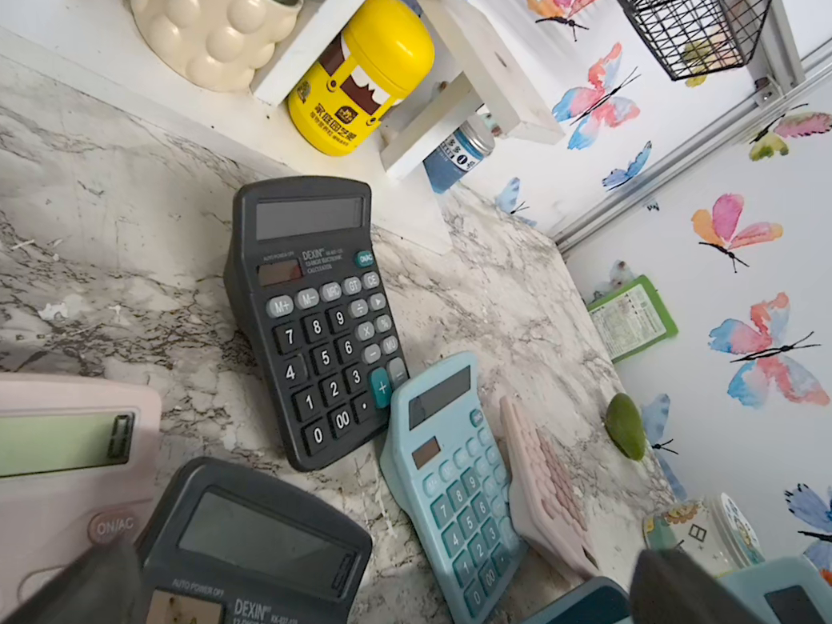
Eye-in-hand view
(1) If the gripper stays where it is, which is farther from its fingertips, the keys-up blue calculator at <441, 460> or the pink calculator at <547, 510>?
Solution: the pink calculator
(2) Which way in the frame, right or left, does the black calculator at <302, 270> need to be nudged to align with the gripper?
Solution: right
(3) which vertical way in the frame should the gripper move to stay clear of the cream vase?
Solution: down
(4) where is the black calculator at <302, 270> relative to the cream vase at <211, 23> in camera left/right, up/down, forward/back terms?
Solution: right 6.7 cm, down 15.1 cm, back 4.6 cm
